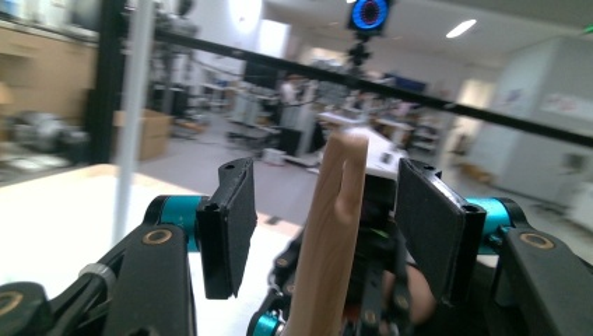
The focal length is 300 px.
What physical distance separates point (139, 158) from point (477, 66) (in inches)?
193.66

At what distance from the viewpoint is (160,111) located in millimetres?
3423

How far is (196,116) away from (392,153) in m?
4.007

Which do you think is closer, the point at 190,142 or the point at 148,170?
the point at 148,170

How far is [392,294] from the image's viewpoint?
17.4cm

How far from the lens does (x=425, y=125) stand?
478.7cm

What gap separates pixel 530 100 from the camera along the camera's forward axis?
4176 mm

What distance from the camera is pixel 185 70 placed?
11.786 feet

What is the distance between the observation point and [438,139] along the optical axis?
188.54 inches

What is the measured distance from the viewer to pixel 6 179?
1705mm

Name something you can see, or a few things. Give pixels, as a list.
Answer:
- handle [329,237]

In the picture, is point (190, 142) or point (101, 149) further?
point (190, 142)

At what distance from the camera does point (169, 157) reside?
111.71 inches

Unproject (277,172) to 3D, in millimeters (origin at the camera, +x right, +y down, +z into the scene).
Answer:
(-209, 53, 3349)

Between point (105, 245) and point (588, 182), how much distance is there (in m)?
5.235

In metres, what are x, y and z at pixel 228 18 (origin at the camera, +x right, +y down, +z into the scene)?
(-0.979, -2.150, 4.358)

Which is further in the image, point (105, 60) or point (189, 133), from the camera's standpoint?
point (189, 133)

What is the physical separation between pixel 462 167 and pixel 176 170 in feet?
13.371
